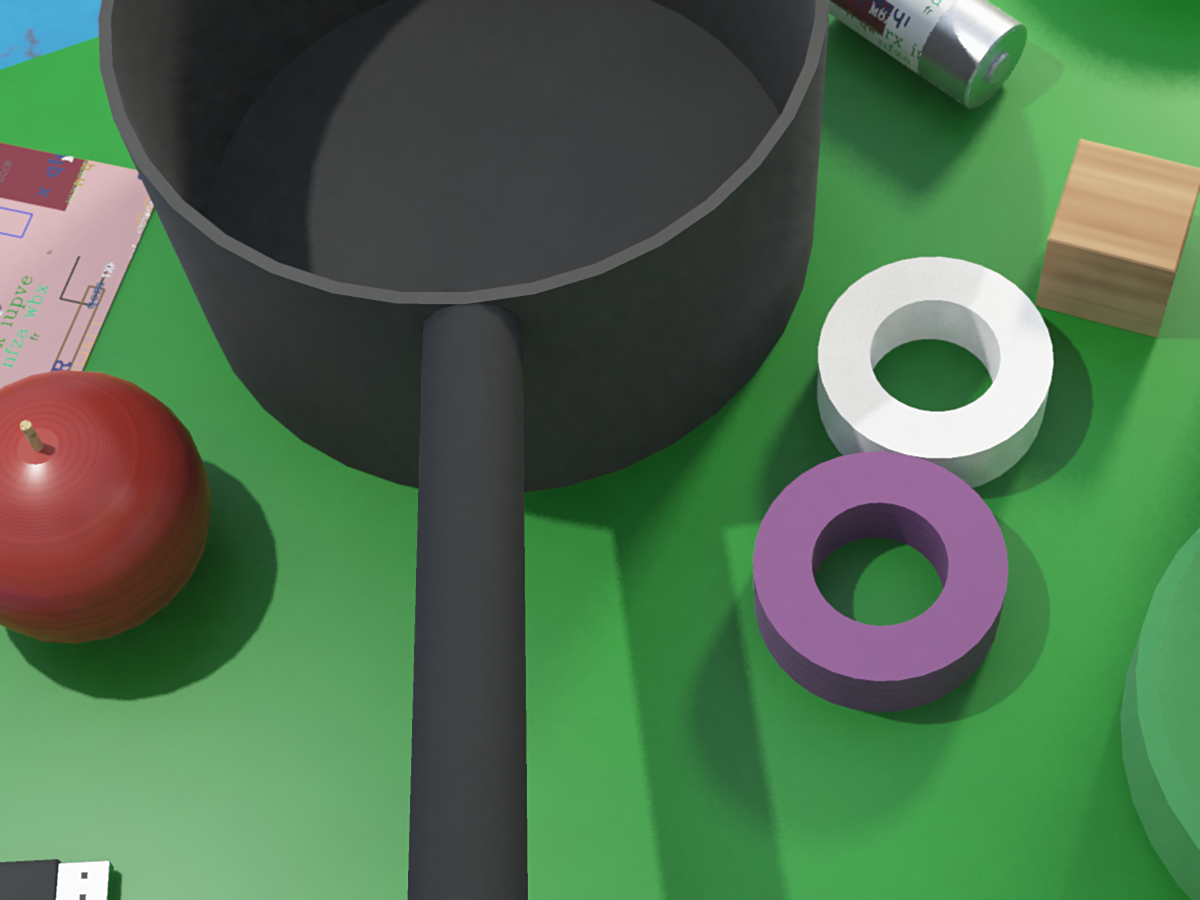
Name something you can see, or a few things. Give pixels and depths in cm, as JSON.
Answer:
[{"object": "battery", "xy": [942, 41], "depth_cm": 62.2}, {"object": "block", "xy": [1118, 237], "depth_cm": 58.0}]

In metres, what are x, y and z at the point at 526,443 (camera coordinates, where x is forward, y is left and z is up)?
(0.570, 0.018, 0.002)

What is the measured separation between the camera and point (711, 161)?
63.2 cm

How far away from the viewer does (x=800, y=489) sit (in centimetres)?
56.7

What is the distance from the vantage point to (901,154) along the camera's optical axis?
63.3 cm

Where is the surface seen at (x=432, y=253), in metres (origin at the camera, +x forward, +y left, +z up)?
(0.624, 0.044, 0.052)

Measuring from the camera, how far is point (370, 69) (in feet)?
2.145

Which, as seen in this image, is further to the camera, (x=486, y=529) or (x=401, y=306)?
(x=401, y=306)

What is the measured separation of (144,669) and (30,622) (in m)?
0.039

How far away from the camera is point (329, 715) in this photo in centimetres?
56.8

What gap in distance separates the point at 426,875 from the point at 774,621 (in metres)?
0.150

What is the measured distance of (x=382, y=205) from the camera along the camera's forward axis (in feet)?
2.074

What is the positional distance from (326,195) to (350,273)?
2.6cm

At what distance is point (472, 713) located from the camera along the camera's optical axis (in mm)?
443

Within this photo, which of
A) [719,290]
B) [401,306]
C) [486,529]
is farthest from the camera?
[719,290]

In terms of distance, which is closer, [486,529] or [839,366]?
[486,529]

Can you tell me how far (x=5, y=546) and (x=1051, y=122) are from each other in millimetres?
295

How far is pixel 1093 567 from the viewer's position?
0.573 meters
